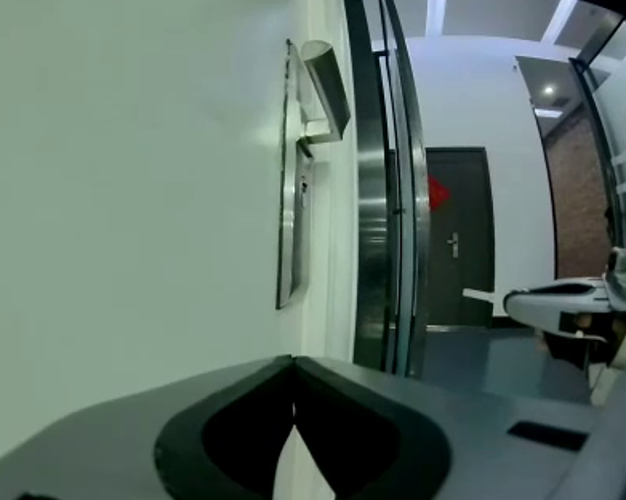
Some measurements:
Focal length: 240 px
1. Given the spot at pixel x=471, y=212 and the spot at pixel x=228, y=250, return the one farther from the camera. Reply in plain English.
The spot at pixel x=471, y=212.
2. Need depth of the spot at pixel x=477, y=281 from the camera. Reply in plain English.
2.59 m or so.
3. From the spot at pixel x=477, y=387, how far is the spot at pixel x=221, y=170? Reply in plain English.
They're about 2.46 m apart.
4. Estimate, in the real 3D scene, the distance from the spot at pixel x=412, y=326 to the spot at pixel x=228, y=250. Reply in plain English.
The distance is about 0.55 m.
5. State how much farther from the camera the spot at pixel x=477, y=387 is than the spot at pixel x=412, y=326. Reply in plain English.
Roughly 1.13 m.
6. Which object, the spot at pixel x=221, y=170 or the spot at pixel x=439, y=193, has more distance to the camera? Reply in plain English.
The spot at pixel x=439, y=193 is the more distant one.
